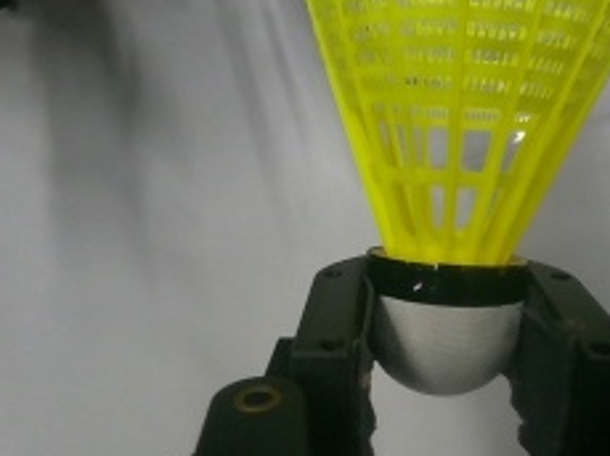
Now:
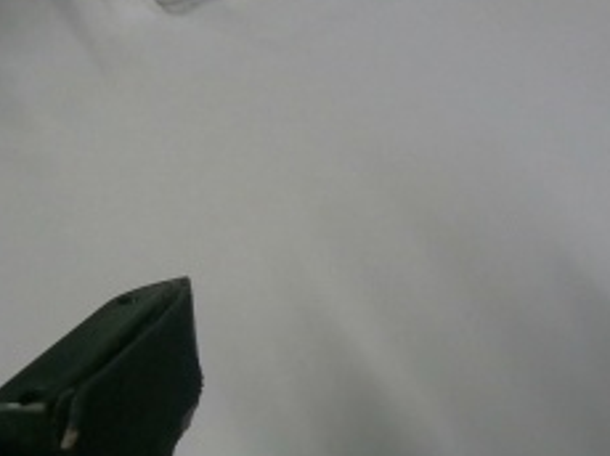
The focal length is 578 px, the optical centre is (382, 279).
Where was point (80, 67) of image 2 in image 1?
[265, 238]
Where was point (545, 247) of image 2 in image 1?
out of view
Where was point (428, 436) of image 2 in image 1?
out of view
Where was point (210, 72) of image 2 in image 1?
hidden
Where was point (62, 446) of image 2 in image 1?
on the gripper
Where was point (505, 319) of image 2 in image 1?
out of view
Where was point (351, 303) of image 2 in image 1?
out of view
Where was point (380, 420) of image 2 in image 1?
out of view
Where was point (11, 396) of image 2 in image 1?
on the gripper
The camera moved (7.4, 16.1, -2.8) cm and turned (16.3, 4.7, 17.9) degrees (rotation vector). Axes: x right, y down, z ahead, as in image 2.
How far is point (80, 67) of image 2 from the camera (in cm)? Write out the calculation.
Same point in image 1: (265, 238)
Lens distortion: small
Corrected for the turn = (265, 238) rotated by (-16.3, -4.7, -17.9) degrees = (230, 451)
Disparity in y = 451 - 67 = 384 px
Pixels from centre = 451 - 279 = 172 px
Depth = (focal length · move down - pixels from centre · move ahead) / disparity = (578 · 16.1 - 172 · (-2.8)) / 384 = (9305.8 - (-481.6)) / 384 = 9787.4 / 384 = 25.5 cm
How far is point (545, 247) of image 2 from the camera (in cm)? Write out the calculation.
Same point in image 1: out of view, so can't triangulate
Depth ≈ 19.5 cm
